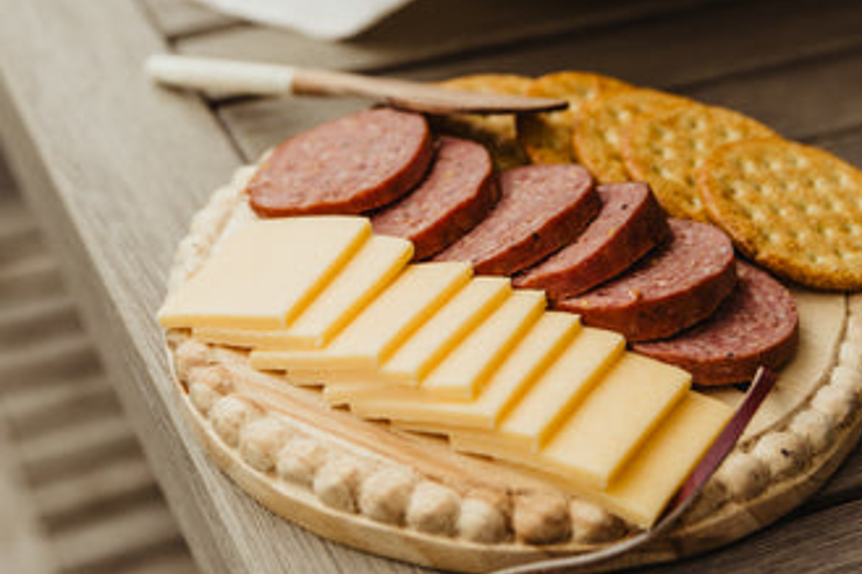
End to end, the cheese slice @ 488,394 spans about 5.9cm.
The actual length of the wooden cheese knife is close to 13.4cm.
